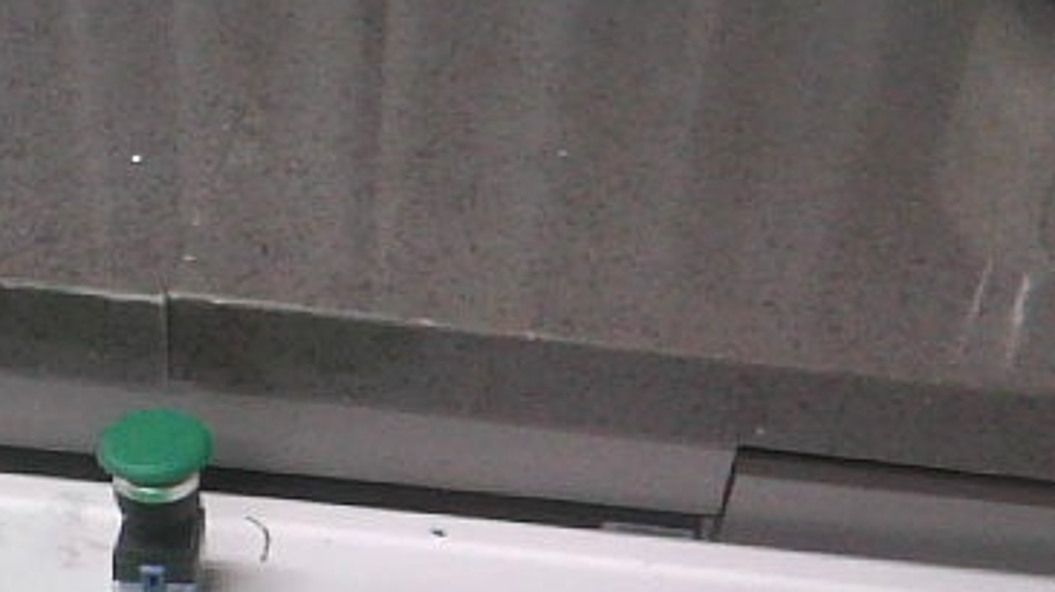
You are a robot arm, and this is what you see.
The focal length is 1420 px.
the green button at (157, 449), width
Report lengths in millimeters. 36 mm
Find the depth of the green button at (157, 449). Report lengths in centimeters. 48.3 cm
